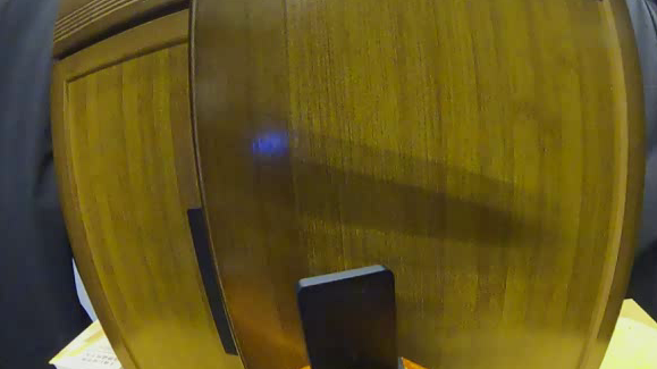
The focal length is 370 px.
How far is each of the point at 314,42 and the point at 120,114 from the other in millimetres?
255

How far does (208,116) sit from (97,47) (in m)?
0.299

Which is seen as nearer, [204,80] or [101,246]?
[204,80]

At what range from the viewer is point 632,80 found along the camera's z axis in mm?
190

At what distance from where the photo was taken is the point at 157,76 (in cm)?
29.6

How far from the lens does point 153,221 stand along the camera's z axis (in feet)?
1.071

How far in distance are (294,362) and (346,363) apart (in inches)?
2.31

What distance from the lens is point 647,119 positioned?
71.7 cm

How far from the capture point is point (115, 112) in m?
0.316

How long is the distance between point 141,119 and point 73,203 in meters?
0.165

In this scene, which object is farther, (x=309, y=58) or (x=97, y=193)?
(x=97, y=193)

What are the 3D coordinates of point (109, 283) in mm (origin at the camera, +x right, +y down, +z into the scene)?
(-269, 128, 368)

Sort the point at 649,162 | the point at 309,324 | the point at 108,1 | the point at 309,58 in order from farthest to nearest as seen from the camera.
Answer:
the point at 649,162, the point at 108,1, the point at 309,58, the point at 309,324

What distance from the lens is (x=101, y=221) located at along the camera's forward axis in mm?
349

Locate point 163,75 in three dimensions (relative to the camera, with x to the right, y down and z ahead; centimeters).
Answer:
(-15.1, -11.4, 29.4)

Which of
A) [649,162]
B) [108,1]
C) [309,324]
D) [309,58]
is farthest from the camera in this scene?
[649,162]

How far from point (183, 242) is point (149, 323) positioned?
15.0 cm

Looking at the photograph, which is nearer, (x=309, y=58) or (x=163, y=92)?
(x=309, y=58)

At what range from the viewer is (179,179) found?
12.13 inches

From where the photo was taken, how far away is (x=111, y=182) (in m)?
0.333

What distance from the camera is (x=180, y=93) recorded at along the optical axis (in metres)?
0.292

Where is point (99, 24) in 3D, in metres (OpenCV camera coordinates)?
(-0.254, -0.202, 0.302)

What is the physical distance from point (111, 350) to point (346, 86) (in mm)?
652
